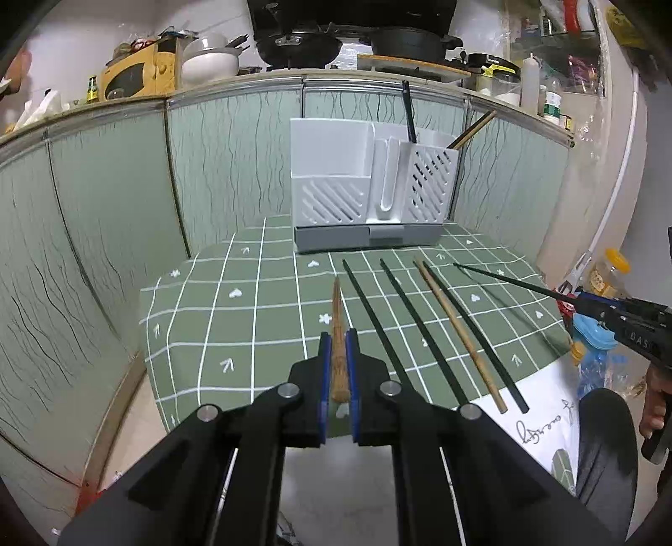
[INFO] range to the table at column 202, row 319 (millimeters): 247
[INFO] closest between the spot at column 426, row 425 and the spot at column 340, row 468: spot at column 426, row 425
[INFO] the spot at column 148, row 350 depth value (millimeters): 234
[INFO] measured depth of the spot at column 242, row 381 (millimeters): 196
[INFO] viewer distance to the spot at column 233, row 340 (millimeters): 231
[INFO] depth to the spot at column 305, row 265 (millimeters): 338
[INFO] d(the table at column 202, row 319, the spot at column 233, row 340) (millimeters): 49
